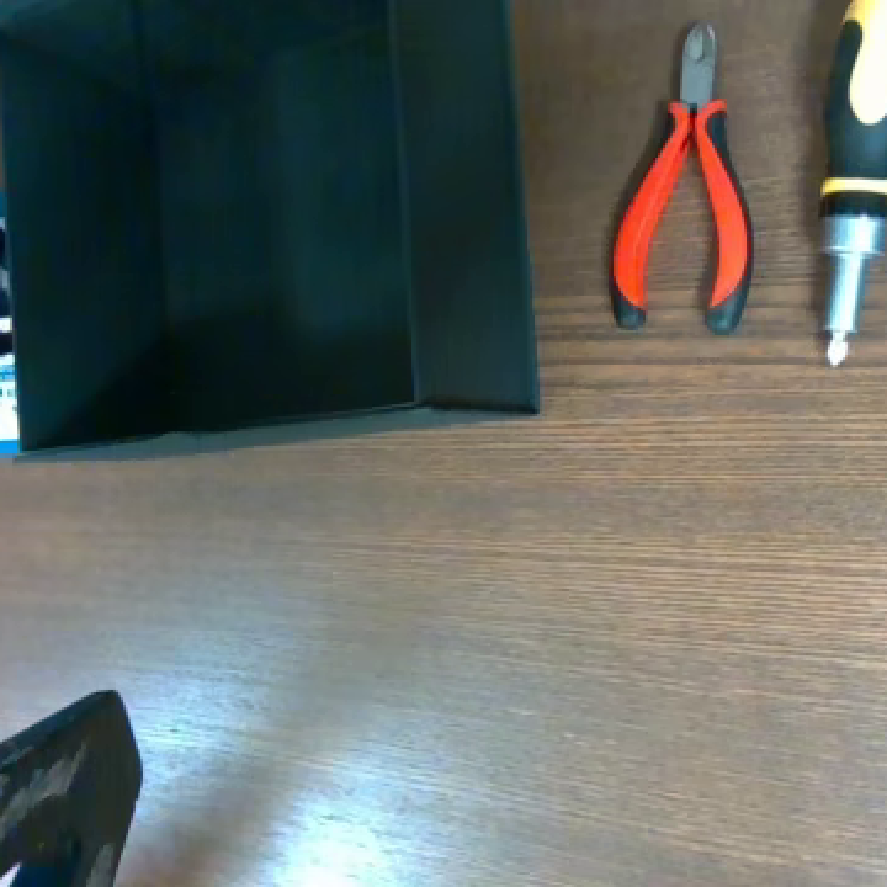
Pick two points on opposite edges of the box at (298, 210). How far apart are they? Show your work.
Actual size ≈ 21.3 cm
Edge pixels: (11, 233), (522, 193)
Size in the image = sqrt((522 - 11)^2 + (233 - 193)^2) = 513 px
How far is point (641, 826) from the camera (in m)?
0.305
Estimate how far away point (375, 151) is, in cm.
35.3
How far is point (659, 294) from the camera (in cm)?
30.4
